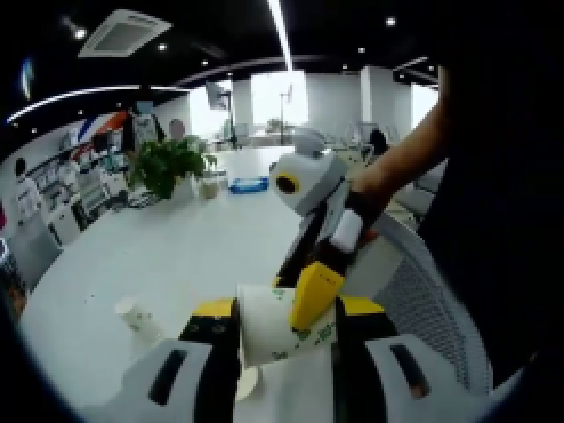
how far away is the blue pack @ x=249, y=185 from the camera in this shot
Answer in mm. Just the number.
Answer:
792
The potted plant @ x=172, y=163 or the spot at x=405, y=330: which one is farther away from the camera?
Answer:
potted plant @ x=172, y=163
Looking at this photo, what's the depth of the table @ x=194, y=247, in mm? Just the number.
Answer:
471
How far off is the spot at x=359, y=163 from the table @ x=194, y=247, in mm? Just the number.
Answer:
4089
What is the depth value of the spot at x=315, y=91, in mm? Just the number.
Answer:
4581
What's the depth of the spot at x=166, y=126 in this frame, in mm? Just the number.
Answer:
5000
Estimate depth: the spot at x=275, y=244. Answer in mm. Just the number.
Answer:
473
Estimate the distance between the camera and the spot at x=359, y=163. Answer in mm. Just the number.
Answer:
3894
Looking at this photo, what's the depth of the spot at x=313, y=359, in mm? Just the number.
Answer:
213
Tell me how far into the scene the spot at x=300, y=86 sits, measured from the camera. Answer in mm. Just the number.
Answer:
4563
